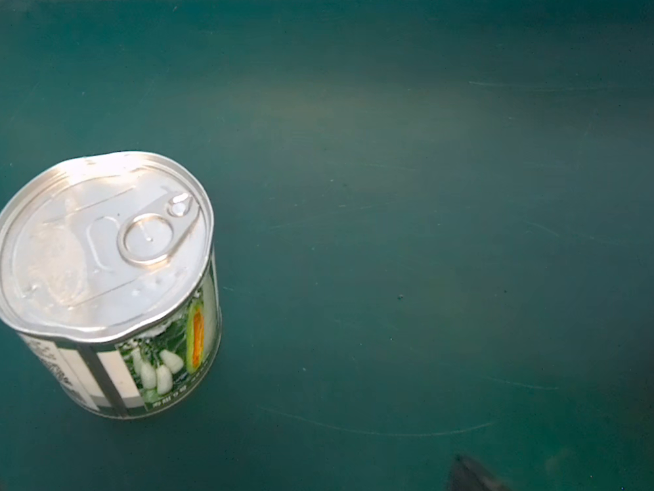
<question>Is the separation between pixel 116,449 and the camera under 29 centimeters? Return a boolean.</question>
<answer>true</answer>
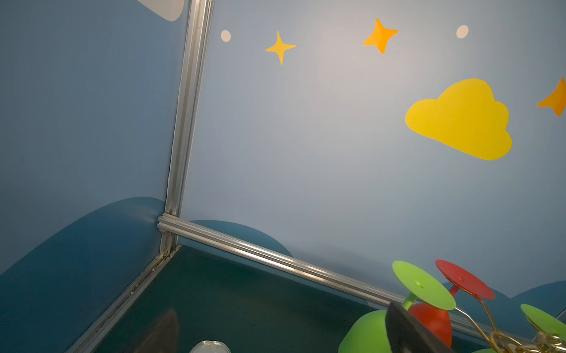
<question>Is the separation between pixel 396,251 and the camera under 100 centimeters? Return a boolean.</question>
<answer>true</answer>
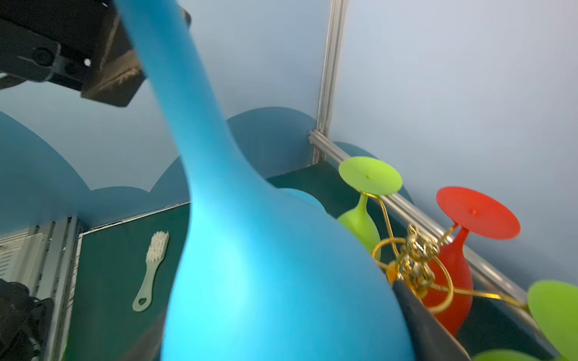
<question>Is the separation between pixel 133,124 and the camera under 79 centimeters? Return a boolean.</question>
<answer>true</answer>
